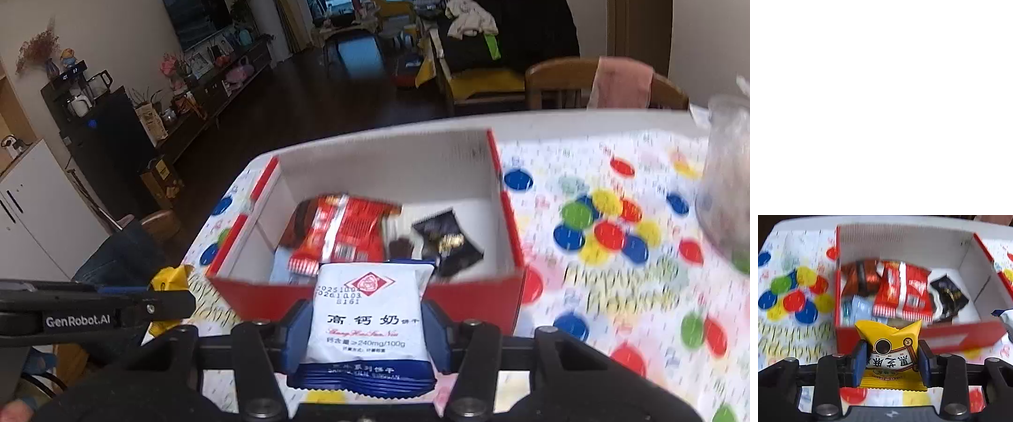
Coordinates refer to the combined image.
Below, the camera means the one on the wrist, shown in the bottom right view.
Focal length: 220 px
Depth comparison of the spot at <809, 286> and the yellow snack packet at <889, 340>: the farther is the spot at <809, 286>.
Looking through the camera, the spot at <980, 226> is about 64.4 cm away.
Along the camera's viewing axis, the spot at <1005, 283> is 33.0 cm out.
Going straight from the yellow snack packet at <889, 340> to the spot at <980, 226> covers 67.4 cm.
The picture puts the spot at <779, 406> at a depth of 6.1 cm.
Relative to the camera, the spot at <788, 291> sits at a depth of 38.6 cm.
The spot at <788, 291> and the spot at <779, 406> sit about 36.6 cm from each other.
